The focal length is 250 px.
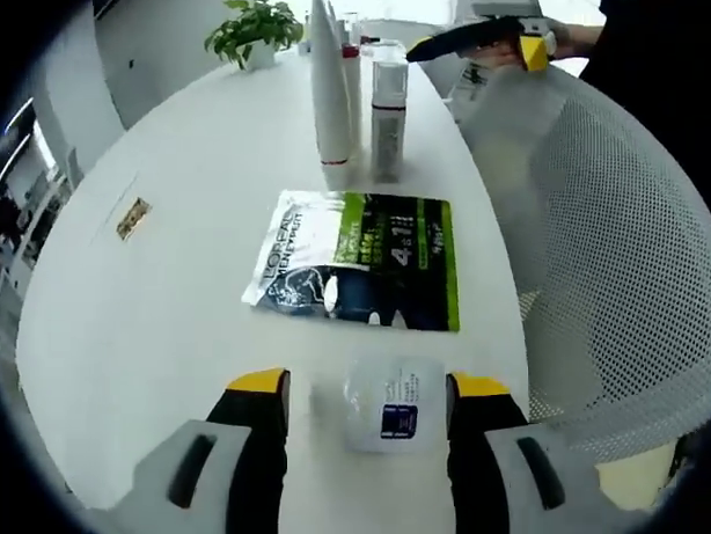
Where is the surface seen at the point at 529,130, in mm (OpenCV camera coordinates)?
(204, -163, 202)

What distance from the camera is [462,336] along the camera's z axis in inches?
6.17

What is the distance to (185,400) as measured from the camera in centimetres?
13.1

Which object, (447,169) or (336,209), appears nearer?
(336,209)

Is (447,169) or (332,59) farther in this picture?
(447,169)

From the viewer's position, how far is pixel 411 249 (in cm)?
19.0

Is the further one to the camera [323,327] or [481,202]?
[481,202]

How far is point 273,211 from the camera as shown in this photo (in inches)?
8.75

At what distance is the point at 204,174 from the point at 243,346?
0.248m

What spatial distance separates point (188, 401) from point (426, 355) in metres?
0.180

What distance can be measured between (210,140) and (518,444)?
487 mm

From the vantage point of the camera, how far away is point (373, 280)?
177mm

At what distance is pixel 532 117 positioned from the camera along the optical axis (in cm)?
19.4

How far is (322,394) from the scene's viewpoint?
0.461ft

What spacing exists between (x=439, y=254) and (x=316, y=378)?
131 millimetres

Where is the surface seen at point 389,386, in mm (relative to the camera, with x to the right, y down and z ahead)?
(21, 76, 142)

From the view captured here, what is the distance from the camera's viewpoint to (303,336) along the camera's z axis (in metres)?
0.161
